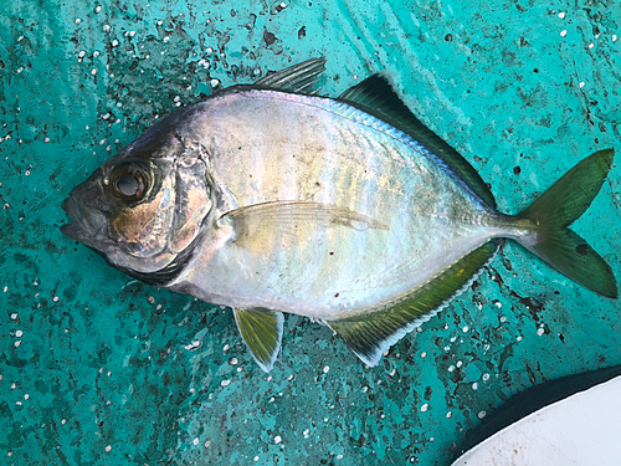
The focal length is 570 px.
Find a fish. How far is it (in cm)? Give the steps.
Location: (318, 211)
Edges: (68, 196), (609, 267)
Size in pixels = sqrt((609 - 68)**2 + (267 - 196)**2) = 546 px
Actual size ~ 27.5 cm
Distance from the camera = focal length * actual size / size in pixels = 570 * 27.5 / 546 = 28.7 cm
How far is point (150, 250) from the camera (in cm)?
26.6
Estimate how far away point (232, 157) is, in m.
0.28
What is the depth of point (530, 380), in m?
0.35
